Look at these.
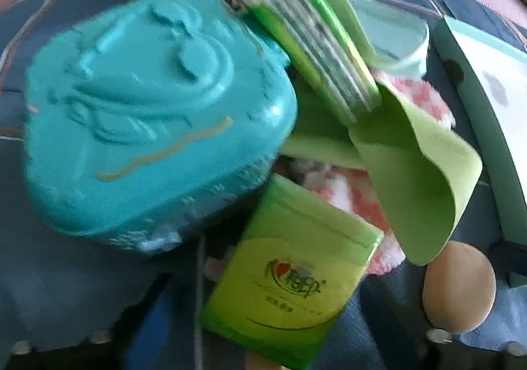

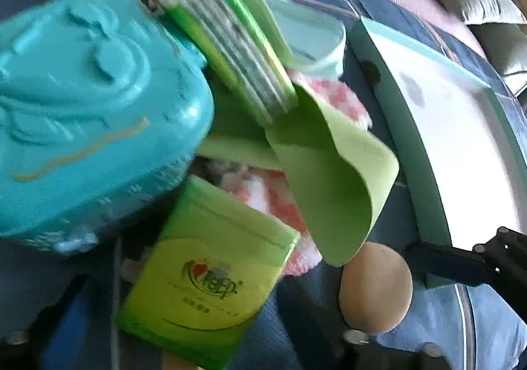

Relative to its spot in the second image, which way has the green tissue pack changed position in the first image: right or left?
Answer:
Right
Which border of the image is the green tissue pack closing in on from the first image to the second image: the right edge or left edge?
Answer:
Left edge
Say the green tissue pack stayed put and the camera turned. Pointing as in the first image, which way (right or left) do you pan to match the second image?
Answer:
Right
